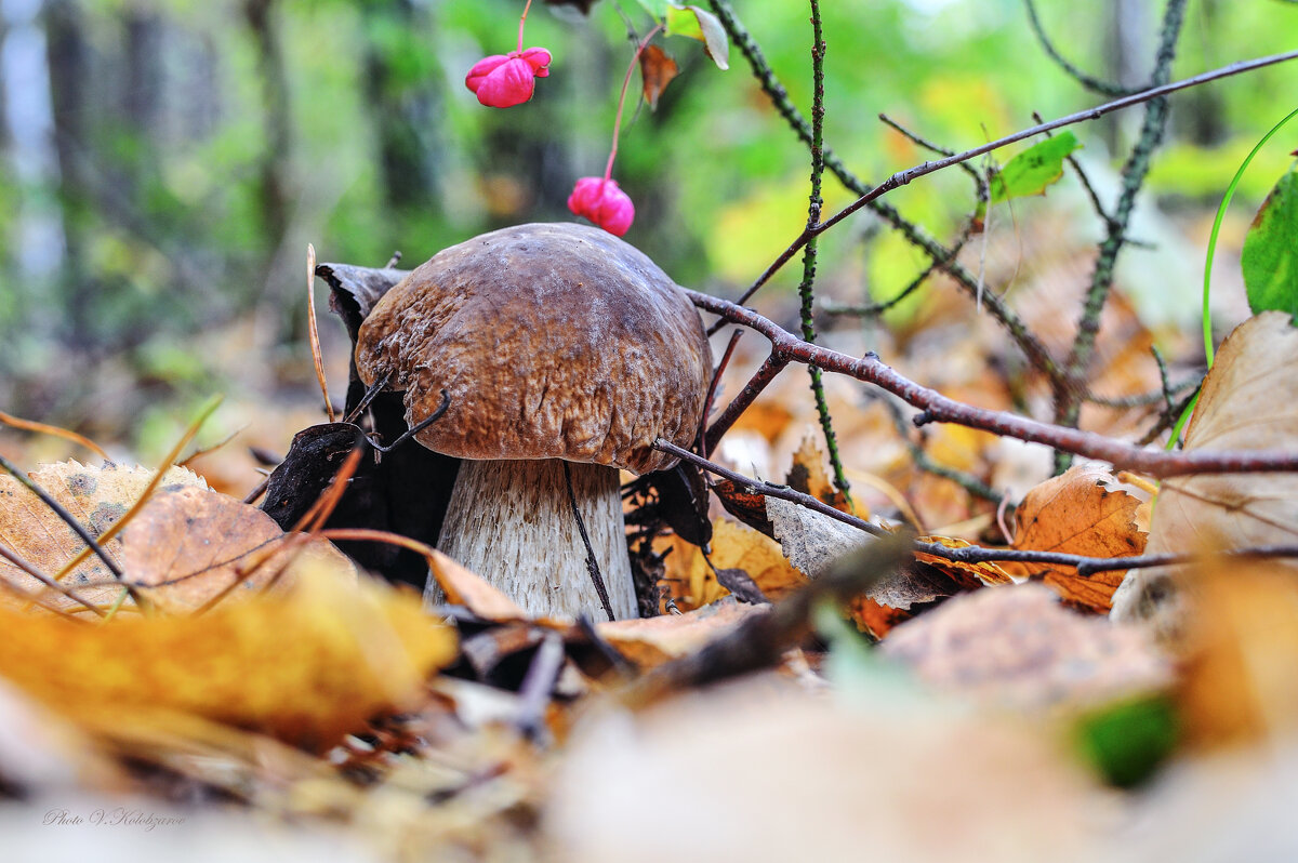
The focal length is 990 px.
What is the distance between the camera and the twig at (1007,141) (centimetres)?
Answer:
22.8
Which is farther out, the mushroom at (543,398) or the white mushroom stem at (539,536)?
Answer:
white mushroom stem
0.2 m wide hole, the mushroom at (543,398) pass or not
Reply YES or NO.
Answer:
YES
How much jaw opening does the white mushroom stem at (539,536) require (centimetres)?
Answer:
5.5
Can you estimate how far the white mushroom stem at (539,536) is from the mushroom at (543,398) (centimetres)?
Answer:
5.4
